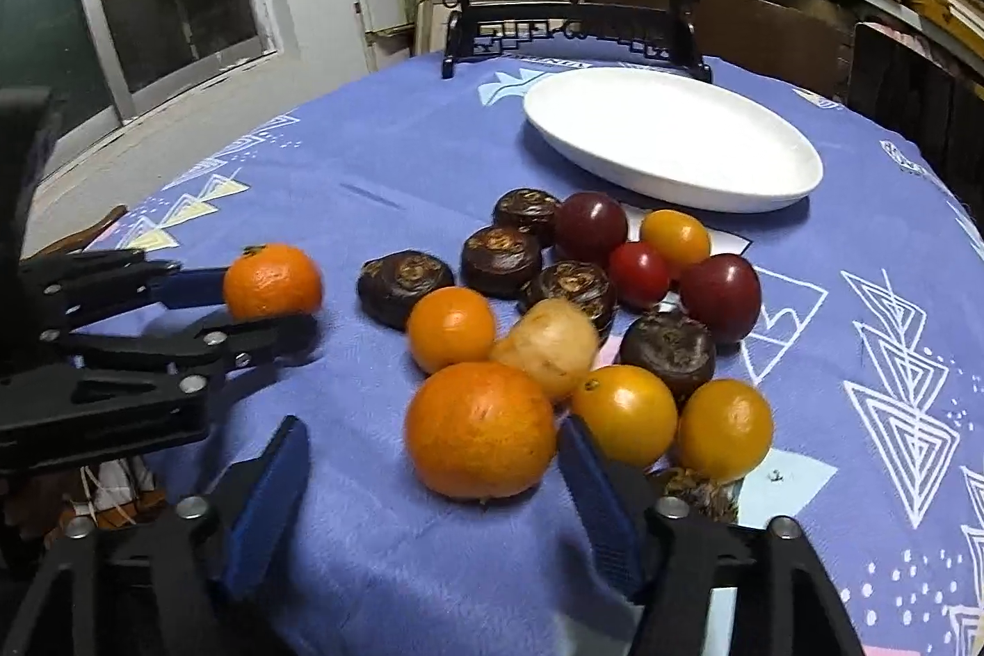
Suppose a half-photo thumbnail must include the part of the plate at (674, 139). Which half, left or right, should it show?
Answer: right
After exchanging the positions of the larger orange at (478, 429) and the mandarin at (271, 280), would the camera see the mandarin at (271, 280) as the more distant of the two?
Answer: no
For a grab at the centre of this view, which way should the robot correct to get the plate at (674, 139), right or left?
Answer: right
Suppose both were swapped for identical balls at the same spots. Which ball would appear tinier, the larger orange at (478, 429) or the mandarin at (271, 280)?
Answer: the mandarin
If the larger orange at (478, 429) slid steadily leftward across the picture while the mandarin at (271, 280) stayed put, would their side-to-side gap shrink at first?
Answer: yes
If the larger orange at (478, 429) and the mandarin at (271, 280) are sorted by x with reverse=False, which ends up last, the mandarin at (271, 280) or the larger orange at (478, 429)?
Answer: the larger orange
